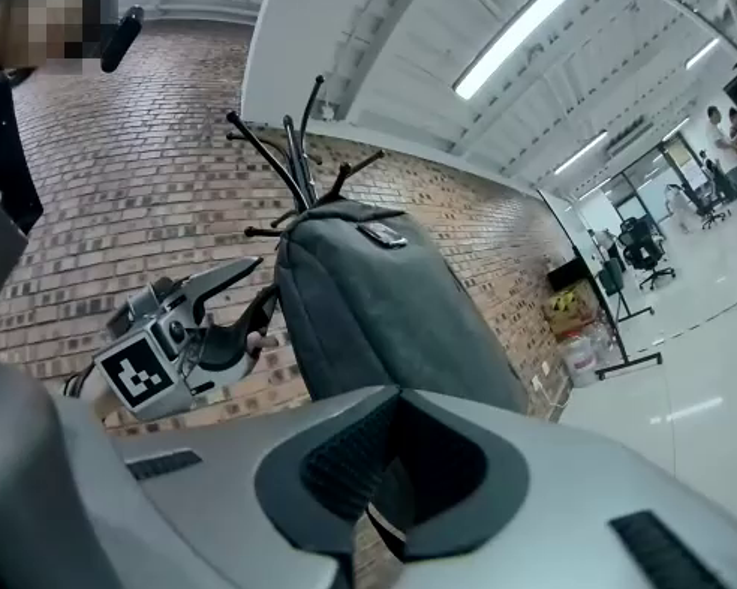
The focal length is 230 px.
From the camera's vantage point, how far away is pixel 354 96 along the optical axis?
4.113ft

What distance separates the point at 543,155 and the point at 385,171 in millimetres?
2916

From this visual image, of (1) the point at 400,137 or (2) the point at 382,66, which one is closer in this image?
(2) the point at 382,66

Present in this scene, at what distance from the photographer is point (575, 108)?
1534mm

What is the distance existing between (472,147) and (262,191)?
2226mm

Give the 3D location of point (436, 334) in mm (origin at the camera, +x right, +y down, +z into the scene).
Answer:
(66, 41, 214)

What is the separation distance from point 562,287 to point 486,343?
241.8 cm

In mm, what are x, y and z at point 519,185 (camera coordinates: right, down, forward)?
(2331, -1724, 2833)

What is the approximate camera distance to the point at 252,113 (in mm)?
984

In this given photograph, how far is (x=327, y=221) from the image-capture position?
26.8 centimetres

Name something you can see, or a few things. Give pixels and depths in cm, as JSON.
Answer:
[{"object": "bag", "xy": [376, 309], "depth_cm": 20.6}]

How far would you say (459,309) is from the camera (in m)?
0.255

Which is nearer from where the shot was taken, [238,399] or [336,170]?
[238,399]

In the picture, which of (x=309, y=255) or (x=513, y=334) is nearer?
(x=309, y=255)

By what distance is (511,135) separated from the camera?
202.6cm

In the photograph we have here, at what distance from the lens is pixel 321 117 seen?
4.180 feet

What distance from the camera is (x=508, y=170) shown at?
2664 millimetres

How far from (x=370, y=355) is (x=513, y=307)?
5.233ft
